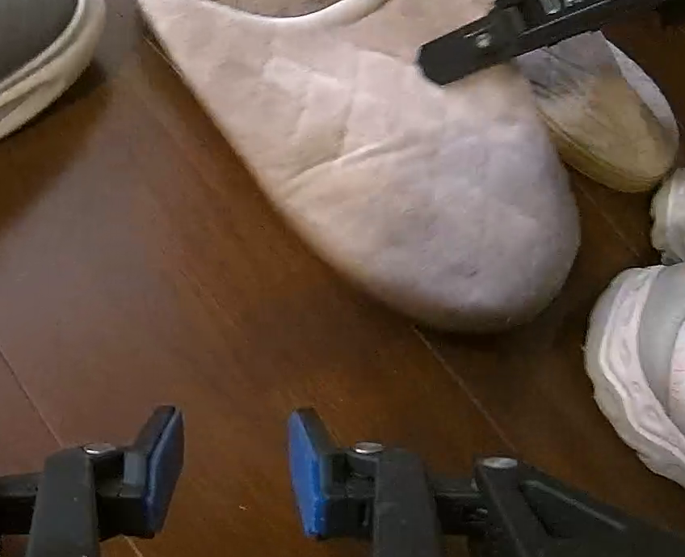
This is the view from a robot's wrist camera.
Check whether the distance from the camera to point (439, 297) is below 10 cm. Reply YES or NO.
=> NO
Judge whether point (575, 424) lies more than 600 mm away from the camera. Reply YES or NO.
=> NO
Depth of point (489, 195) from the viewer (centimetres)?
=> ~23.2 cm
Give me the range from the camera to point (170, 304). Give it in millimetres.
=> ~230 mm
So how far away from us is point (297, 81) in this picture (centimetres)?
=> ~23.6 cm
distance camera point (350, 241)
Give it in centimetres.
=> ~23.1 cm
